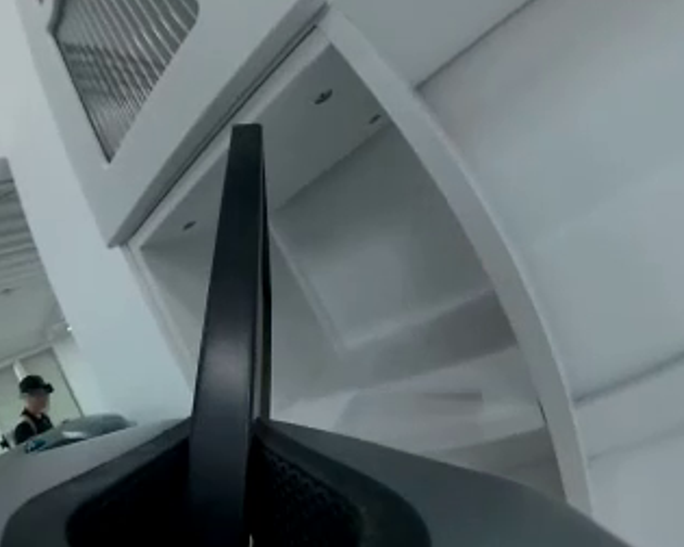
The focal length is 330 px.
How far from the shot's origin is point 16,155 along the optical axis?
0.954m

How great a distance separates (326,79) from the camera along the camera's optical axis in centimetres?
20.5

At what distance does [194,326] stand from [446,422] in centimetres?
24.2

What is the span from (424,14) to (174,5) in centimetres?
19.2

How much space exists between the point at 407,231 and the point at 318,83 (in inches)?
9.78

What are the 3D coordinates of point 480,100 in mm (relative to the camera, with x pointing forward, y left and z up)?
(354, -167, 189)

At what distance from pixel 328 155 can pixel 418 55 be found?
0.144m

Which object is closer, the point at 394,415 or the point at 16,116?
the point at 394,415

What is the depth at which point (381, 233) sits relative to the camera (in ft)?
1.431

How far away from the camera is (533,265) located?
383mm

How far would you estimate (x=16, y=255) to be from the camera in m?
1.890

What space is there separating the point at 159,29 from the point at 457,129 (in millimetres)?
328

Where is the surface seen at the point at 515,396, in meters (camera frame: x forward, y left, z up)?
(0.201, -0.110, -0.074)

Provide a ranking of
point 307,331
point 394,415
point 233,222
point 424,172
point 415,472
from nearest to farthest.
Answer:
point 415,472, point 233,222, point 394,415, point 424,172, point 307,331

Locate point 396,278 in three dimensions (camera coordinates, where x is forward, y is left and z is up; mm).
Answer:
(446, -71, -7)

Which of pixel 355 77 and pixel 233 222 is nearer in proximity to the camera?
pixel 233 222

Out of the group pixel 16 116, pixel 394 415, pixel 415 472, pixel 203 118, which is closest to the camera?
pixel 415 472

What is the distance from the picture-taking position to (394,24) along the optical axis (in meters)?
0.211

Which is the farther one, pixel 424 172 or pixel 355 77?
pixel 424 172

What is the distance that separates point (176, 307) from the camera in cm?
30.2

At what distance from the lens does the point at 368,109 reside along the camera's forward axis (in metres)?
0.306

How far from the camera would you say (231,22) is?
167 mm

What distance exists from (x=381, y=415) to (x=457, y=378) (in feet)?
0.222
